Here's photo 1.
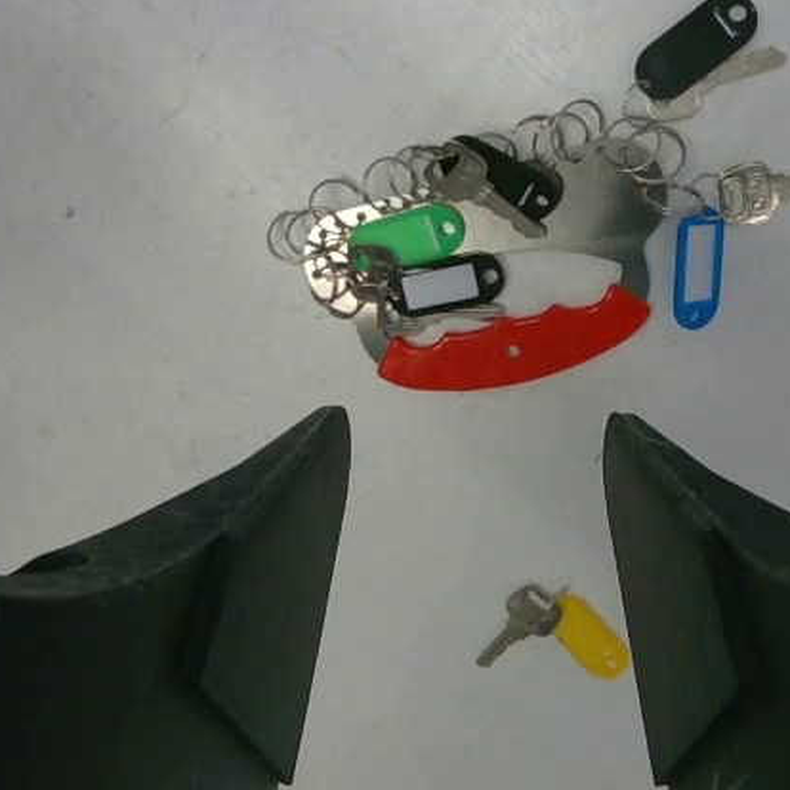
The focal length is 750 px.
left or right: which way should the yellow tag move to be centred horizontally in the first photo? Left.
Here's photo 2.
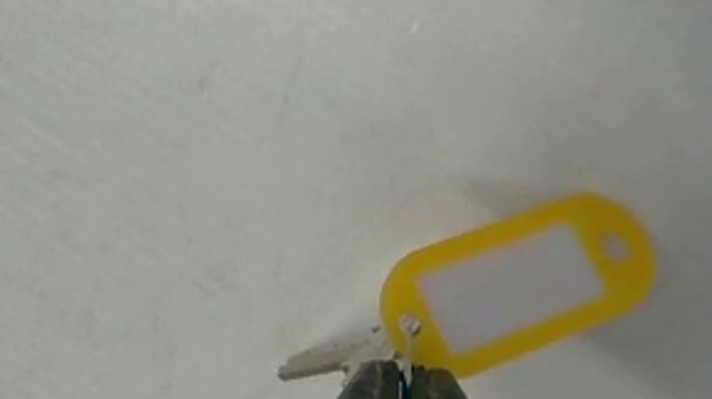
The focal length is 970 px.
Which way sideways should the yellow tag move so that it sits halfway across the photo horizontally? Left.
